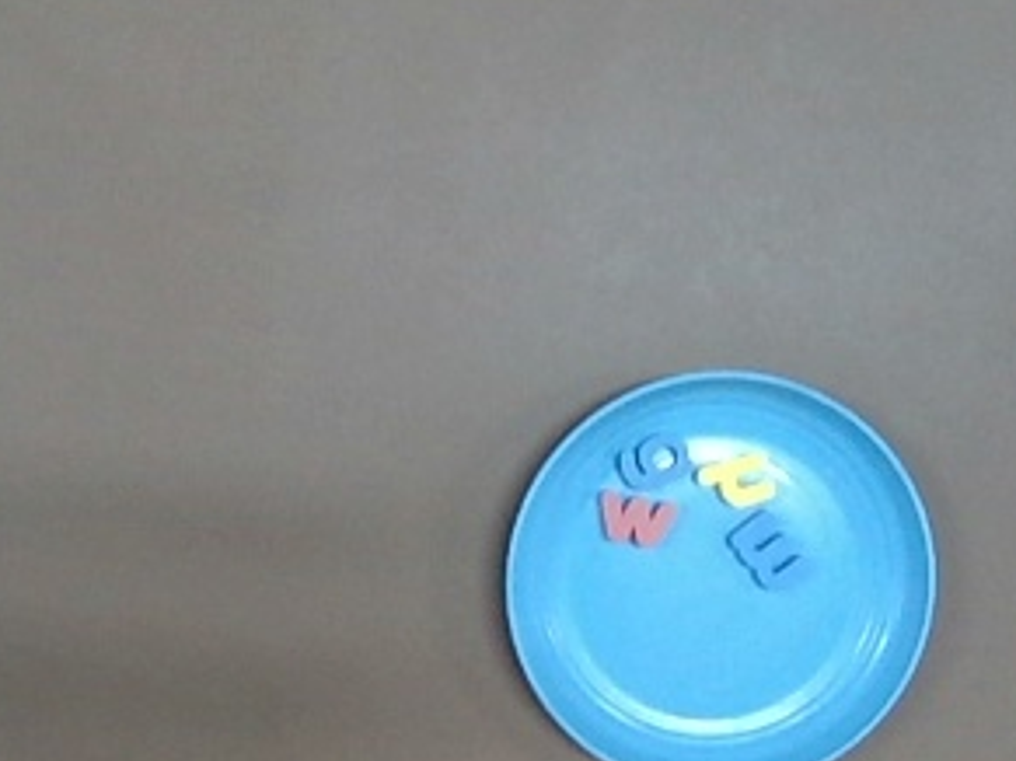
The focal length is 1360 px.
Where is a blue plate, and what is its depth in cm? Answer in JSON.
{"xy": [720, 546], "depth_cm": 63.5}
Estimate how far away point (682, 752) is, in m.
0.633
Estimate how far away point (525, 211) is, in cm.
62.8
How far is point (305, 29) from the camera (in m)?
0.621
